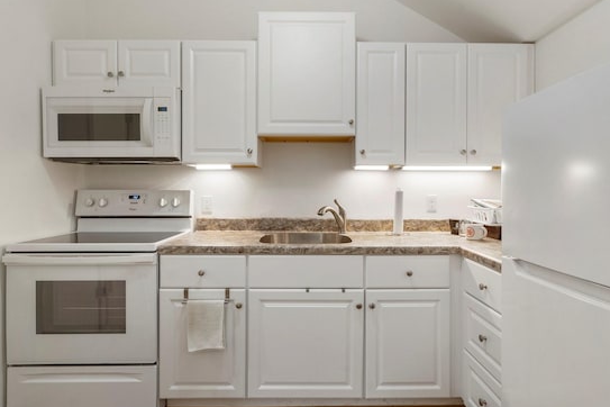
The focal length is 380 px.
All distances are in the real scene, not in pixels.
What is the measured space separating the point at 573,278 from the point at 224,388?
161 centimetres

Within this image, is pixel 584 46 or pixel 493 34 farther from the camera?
pixel 493 34

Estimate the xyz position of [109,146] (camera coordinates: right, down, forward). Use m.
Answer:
(-1.09, -0.32, 2.15)

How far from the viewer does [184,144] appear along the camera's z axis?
86.3 inches

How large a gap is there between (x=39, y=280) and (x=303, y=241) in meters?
1.40

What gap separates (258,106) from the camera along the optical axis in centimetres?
217

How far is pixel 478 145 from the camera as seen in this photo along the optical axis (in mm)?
2186

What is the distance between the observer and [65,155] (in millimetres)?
2123

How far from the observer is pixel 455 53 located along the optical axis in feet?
7.11

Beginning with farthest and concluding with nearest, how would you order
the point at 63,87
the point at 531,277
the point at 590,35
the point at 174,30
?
1. the point at 174,30
2. the point at 63,87
3. the point at 590,35
4. the point at 531,277

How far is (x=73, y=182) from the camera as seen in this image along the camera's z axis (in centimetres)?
244

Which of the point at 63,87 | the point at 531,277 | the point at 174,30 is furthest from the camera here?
the point at 174,30

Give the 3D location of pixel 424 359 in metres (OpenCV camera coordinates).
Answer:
(0.60, 0.78, 1.92)

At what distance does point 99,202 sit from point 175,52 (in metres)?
1.05

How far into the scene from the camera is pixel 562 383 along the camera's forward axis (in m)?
1.08

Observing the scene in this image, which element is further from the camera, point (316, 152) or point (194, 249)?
point (316, 152)

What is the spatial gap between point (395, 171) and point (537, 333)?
4.80 feet

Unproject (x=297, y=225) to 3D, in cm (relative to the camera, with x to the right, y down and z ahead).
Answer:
(-5, 14, 249)

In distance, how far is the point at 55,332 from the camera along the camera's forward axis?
1.87 metres

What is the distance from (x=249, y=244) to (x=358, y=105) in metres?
1.00

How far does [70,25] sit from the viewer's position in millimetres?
2364

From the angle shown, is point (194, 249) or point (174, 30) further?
point (174, 30)

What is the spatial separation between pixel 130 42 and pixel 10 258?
1283 mm
